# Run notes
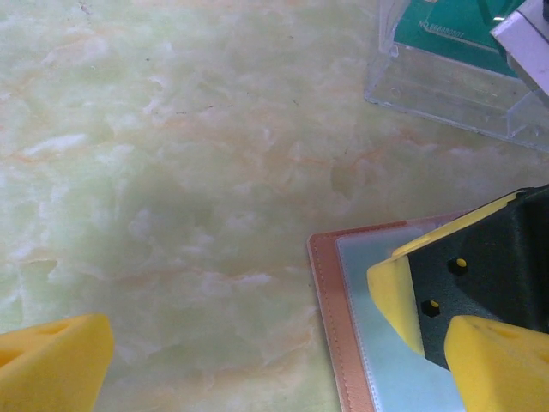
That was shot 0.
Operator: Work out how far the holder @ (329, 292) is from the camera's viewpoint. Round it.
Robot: Roughly 0.17 m
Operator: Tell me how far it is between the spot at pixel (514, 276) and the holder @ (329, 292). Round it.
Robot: Roughly 0.09 m
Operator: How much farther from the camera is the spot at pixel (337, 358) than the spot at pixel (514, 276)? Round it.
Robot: Roughly 0.07 m
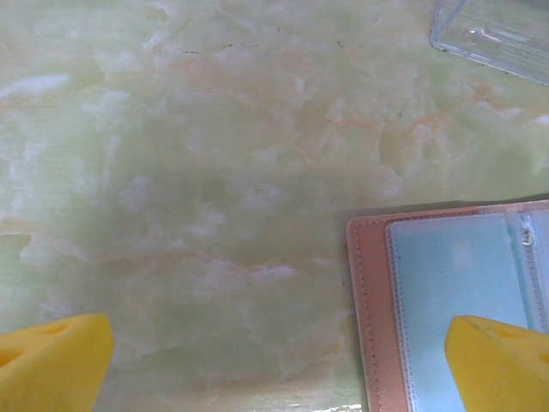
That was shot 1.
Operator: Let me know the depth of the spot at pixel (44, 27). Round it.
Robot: Roughly 0.14 m
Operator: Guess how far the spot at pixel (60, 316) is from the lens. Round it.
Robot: Roughly 0.12 m
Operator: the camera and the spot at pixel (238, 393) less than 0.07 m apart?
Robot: Nope
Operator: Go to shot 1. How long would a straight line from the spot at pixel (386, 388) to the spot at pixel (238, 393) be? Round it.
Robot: Roughly 0.06 m
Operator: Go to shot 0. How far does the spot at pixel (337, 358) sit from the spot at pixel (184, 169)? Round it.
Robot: Roughly 0.13 m
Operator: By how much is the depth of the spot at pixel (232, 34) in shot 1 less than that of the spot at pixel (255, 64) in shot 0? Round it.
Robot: 0.06 m
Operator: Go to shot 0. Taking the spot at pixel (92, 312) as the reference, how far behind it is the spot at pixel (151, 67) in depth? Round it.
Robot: Roughly 0.04 m
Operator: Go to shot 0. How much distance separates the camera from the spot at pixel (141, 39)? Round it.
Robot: Roughly 0.20 m
